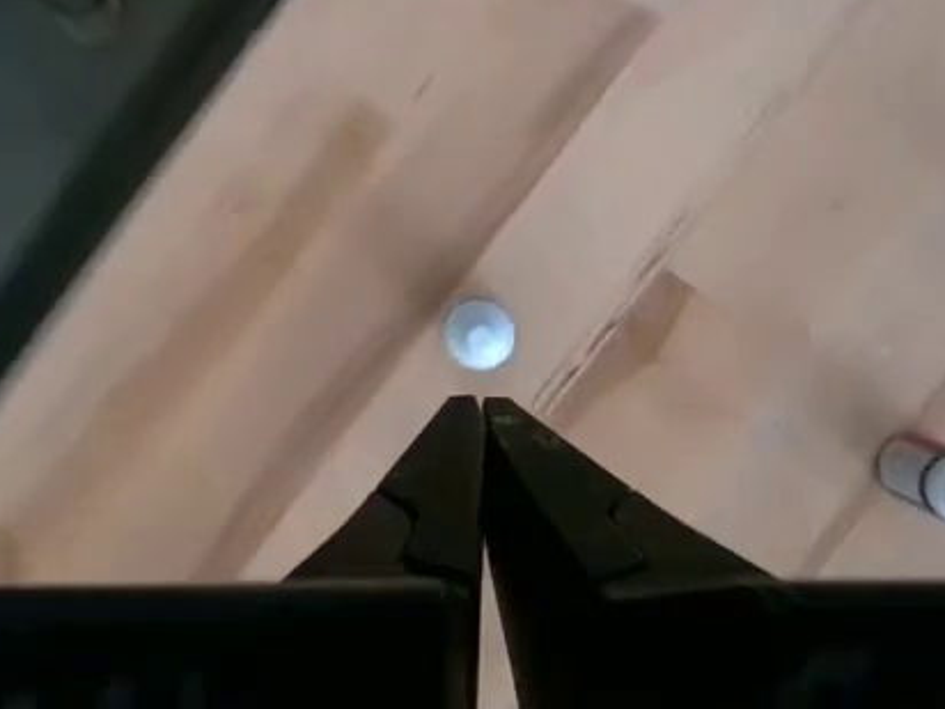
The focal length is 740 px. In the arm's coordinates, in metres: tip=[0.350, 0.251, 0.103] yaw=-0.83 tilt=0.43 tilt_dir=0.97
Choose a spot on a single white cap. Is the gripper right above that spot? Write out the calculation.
Single white cap: pixel (478, 333)
Where the gripper would land: (484, 382)
Error right in the image ≈ -0.001 m
Error up in the image ≈ 0.013 m
Image right, in the arm's axes = (cos(yaw), sin(yaw)) = (cos(-0.83), sin(-0.83)) = (0.675, -0.738)
Image up, in the arm's axes = (-sin(yaw), cos(yaw)) = (0.738, 0.675)
Move = error right * image right + error up * image up = -0.001 * (0.675, -0.738) + 0.013 * (0.738, 0.675) = (0.009, 0.010) m
New position = tip + move = (0.350, 0.251) + (0.009, 0.010) = (0.359, 0.261) m
Distance to move = sqrt(0.009^2 + 0.010^2) = 0.013 m
Lined up (within 0.02 m)? 0.013 < 0.02, so yes
